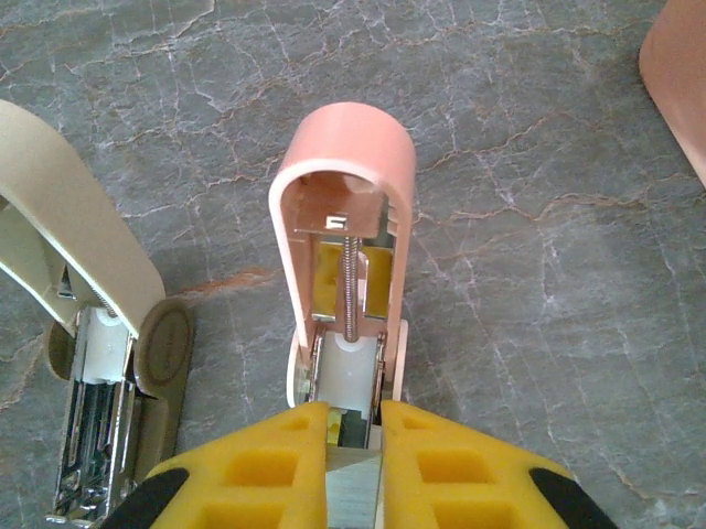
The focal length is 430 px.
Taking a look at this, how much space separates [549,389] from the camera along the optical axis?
0.118 m

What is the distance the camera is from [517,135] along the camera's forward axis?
0.129 m

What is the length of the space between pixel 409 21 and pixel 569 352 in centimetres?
11.2

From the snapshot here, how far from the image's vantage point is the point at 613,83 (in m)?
0.128

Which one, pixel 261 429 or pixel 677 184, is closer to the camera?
pixel 261 429

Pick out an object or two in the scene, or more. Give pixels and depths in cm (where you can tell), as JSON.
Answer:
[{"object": "thin metal strip", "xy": [355, 490], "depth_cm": 9.8}, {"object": "open pink stapler", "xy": [344, 176]}]

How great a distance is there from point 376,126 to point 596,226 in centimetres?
8.8

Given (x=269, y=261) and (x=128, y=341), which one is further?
(x=269, y=261)

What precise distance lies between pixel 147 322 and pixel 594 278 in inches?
4.74

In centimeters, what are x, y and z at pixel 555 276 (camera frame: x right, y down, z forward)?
(5.6, 0.4, 12.2)

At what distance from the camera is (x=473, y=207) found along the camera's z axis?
0.127 metres

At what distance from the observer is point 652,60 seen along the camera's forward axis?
11.9cm

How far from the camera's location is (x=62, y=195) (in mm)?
77

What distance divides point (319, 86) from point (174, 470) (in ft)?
0.377

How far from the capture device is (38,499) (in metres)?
0.127

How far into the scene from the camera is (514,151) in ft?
0.421

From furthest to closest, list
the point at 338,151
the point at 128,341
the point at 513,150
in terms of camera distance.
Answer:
the point at 513,150 → the point at 128,341 → the point at 338,151

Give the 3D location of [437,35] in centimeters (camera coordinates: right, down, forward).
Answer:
(2.5, -7.1, 13.6)
